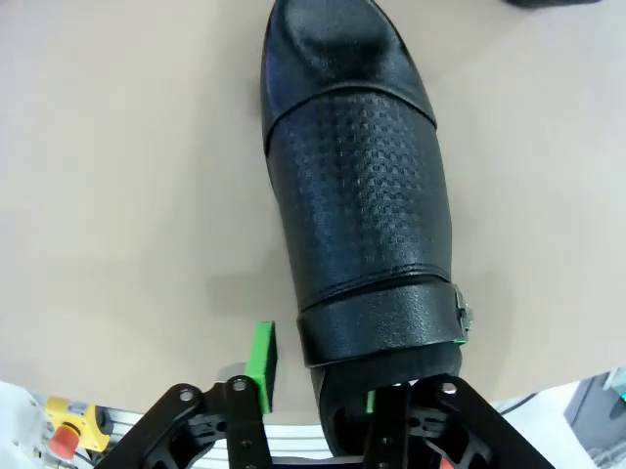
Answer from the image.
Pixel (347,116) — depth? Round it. Depth: 13 centimetres.
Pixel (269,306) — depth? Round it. Depth: 21 centimetres.
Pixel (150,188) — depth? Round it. Depth: 18 centimetres.
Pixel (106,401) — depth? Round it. Depth: 23 centimetres.
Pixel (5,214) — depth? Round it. Depth: 18 centimetres.
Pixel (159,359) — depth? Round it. Depth: 22 centimetres.
